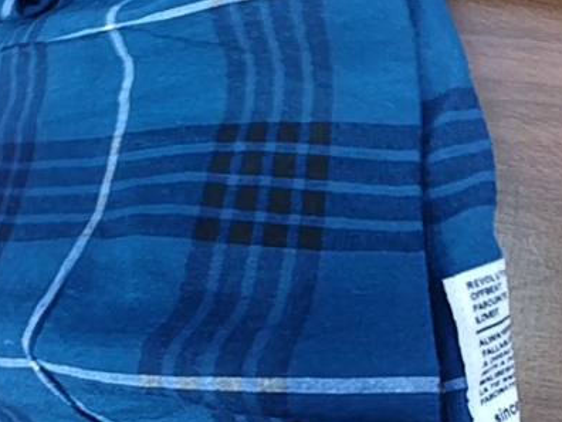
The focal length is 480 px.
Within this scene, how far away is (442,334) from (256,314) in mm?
47

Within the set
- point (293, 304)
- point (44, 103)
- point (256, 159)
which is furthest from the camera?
point (44, 103)

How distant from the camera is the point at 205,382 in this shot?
95 mm

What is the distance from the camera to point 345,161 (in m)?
0.127

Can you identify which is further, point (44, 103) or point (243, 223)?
point (44, 103)

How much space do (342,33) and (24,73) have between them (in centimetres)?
12.1

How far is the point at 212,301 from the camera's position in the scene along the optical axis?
11.4 centimetres

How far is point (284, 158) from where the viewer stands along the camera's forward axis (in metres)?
0.131

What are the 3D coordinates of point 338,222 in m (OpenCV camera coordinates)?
(0.014, 0.003, 0.121)

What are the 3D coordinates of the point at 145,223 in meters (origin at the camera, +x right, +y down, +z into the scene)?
(-0.038, 0.003, 0.131)

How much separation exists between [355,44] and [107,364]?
0.357 feet

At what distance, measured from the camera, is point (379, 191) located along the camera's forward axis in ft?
0.402

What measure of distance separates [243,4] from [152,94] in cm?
4.1

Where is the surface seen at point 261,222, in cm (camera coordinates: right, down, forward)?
(-0.5, 0.3, 12.5)

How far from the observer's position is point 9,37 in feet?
0.549

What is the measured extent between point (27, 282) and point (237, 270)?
0.214ft

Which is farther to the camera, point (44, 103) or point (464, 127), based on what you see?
point (44, 103)

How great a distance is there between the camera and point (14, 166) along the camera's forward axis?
156 millimetres

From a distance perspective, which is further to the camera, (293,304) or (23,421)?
(23,421)

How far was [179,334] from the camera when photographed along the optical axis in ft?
0.348

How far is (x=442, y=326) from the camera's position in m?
0.115

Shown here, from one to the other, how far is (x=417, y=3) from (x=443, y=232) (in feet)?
0.242

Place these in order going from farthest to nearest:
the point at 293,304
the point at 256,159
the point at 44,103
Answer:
the point at 44,103 → the point at 256,159 → the point at 293,304
